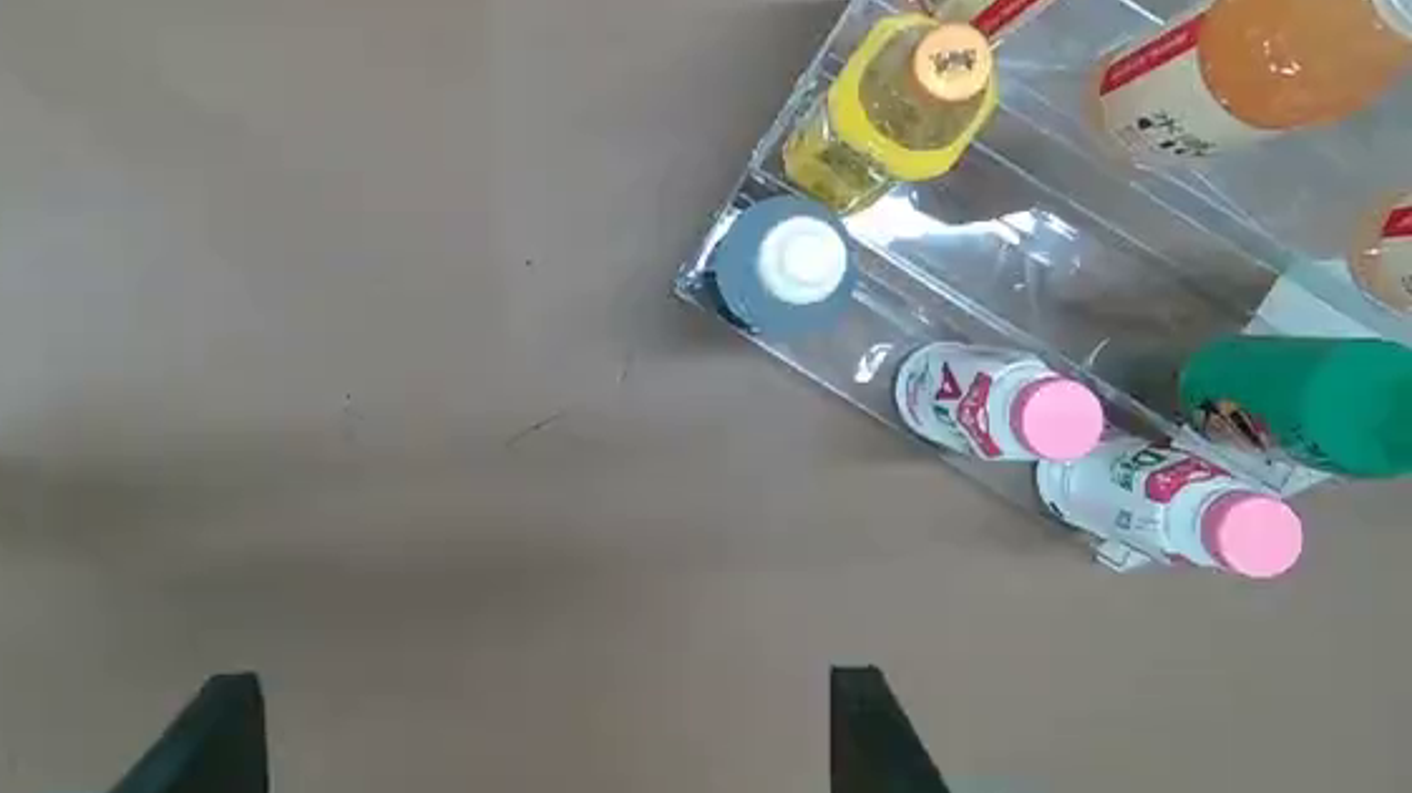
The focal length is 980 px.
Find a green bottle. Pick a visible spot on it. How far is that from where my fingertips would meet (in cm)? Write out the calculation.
Where the fingertips would meet: pixel (556, 678), depth ≈ 15.6 cm
Green bottle: pixel (1325, 401), depth ≈ 44.0 cm
Forward = object depth - fingertip depth = 44.0 - 15.6 = 28.4 cm
Right of the fingertips ≈ 33.4 cm
Down from the fingertips ≈ -2.5 cm
Distance = sqrt(forward^2 + right^2 + down^2) = sqrt(28.4^2 + 33.4^2 + (-2.5)^2) = 43.9 cm
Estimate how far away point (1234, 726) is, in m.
0.654
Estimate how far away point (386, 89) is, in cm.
66.8
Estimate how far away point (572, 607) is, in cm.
67.0
